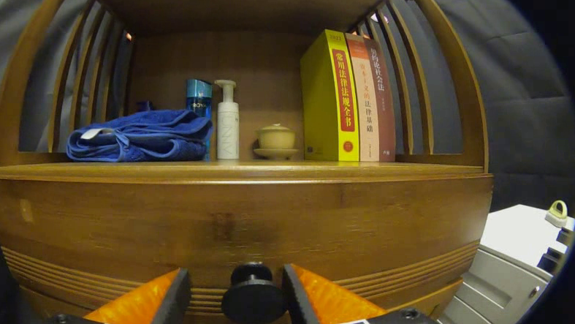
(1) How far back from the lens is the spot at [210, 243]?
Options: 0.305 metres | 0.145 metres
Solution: 0.145 metres
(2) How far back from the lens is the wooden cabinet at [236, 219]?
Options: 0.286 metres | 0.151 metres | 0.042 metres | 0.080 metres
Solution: 0.151 metres
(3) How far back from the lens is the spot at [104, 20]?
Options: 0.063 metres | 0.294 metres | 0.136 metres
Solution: 0.294 metres
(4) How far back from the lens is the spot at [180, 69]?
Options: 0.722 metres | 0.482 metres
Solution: 0.482 metres
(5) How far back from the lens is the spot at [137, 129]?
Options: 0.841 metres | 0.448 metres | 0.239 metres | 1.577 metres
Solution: 0.239 metres
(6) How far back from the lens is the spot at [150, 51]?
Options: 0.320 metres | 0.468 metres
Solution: 0.468 metres
